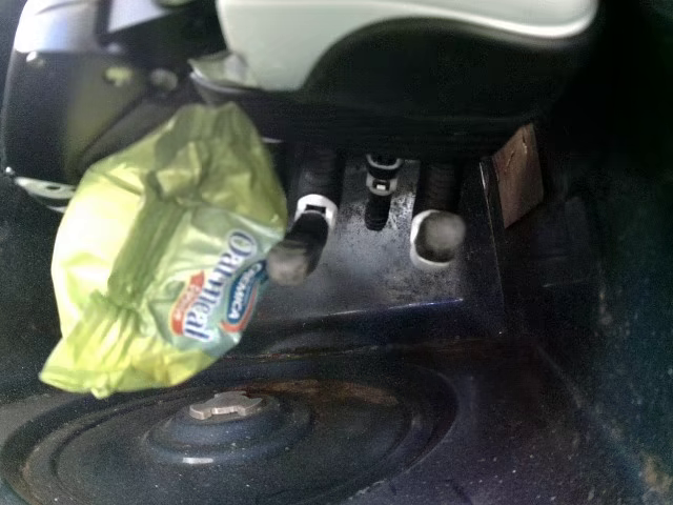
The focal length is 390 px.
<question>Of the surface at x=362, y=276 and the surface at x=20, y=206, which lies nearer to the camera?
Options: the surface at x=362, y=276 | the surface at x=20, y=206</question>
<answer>the surface at x=20, y=206</answer>
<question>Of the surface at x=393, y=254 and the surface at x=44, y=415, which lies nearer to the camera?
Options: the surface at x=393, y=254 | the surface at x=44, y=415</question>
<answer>the surface at x=44, y=415</answer>
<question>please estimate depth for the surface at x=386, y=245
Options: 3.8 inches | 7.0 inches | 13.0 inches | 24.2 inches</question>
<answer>13.0 inches</answer>
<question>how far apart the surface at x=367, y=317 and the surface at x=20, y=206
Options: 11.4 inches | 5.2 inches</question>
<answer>11.4 inches</answer>
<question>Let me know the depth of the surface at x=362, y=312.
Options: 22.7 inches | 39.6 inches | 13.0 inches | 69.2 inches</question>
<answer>13.0 inches</answer>
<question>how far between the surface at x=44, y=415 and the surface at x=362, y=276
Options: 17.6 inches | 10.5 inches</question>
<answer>10.5 inches</answer>
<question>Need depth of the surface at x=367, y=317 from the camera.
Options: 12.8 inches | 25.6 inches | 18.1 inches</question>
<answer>12.8 inches</answer>
